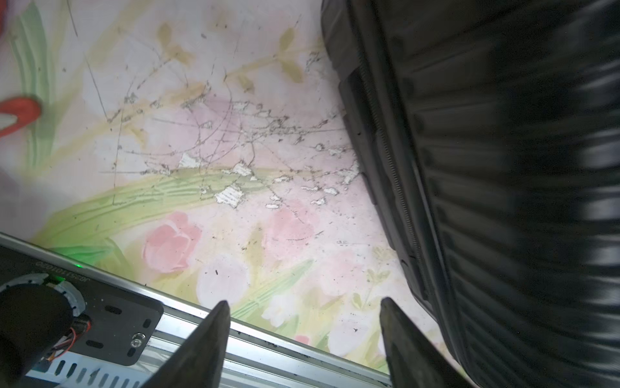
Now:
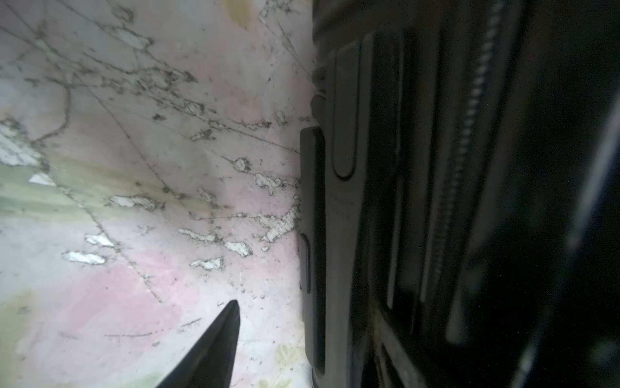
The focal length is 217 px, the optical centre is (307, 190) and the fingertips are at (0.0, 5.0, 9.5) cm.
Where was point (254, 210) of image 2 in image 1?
[333, 169]
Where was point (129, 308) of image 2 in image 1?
[292, 227]
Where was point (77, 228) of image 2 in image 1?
[266, 194]
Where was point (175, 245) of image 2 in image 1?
[302, 195]
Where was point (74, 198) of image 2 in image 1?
[263, 183]
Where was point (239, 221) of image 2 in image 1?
[327, 176]
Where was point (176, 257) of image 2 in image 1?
[303, 201]
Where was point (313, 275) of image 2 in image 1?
[379, 193]
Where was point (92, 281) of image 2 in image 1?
[276, 216]
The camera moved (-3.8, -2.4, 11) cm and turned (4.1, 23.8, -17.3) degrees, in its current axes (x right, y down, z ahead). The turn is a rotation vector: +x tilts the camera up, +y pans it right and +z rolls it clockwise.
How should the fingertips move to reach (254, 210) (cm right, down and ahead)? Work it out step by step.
Match in image 1: (333, 169)
Lens distortion: small, but non-square pixels can throw off triangulation
Estimated depth: about 14.1 cm
Right of the camera = (x - centre x) * depth / focal length = (254 - 307) * 14.1 / 217 = -3.4 cm
Down from the camera = (y - centre y) * depth / focal length = (210 - 190) * 14.1 / 217 = 1.3 cm
Offset = (right, down, depth) - fingertips = (-3.4, 1.3, 14.1) - (0.0, 5.0, 9.5) = (-3.4, -3.7, 4.6) cm
Is that point where the fingertips would close? no
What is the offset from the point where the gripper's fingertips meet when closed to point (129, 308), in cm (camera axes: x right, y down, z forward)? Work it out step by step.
Match in image 1: (292, 227)
Lens distortion: small
Corrected for the turn = (292, 227) rotated by (-4.1, -23.8, 17.3) degrees = (178, 227)
Disparity in y = 227 - 308 = -81 px
Pixels from centre = 227 - 190 = 37 px
Depth = (focal length * move down - pixels from centre * move ahead) / disparity = (217 * (-2.4) - 37 * 11) / (-81) = (-520.8 - 407) / (-81) = -927.8 / (-81) = 11.5 cm
Right of the camera: about -9.4 cm
Down from the camera: about 5.9 cm
Offset = (right, down, depth) - fingertips = (-9.4, 5.9, 11.5) - (0.0, 5.0, 9.5) = (-9.4, 0.9, 2.0) cm
Is that point where the fingertips would close? no
